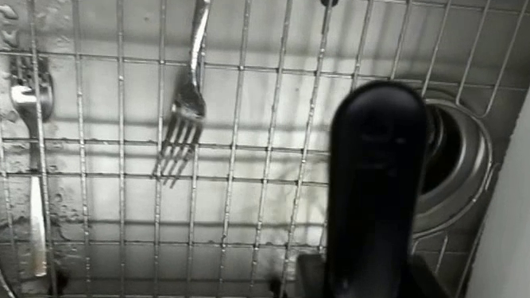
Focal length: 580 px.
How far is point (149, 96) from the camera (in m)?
0.41
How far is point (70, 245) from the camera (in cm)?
47.4
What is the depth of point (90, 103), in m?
0.41
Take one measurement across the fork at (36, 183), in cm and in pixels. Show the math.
True size ≈ 16.9 cm
Endpoints: (29, 59), (42, 276)
Size in pixels = √((42 - 29)² + (276 - 59)²) = 217 px
